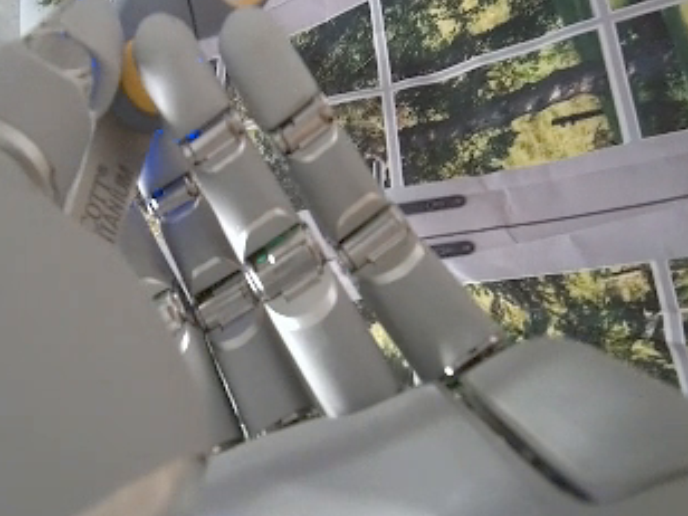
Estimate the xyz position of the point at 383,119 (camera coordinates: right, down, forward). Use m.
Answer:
(0.036, -0.138, 0.580)

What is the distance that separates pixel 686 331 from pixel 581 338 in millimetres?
73

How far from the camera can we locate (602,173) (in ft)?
1.714

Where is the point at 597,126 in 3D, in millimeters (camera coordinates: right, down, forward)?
(222, -109, 534)

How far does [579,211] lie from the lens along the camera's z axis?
51.5cm

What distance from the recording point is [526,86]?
55.9 centimetres

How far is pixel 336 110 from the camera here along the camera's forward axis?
591mm

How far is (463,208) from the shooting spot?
53.2cm

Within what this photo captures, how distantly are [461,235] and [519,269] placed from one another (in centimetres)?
5.7

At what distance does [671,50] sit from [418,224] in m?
0.252

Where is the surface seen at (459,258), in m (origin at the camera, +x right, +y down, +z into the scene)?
(0.103, 0.002, 0.516)

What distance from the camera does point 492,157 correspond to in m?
0.546

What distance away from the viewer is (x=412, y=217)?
1.754 feet

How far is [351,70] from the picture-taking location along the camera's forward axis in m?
0.611

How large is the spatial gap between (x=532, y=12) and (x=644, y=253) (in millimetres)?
247

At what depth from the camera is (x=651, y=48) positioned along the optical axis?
0.540 meters
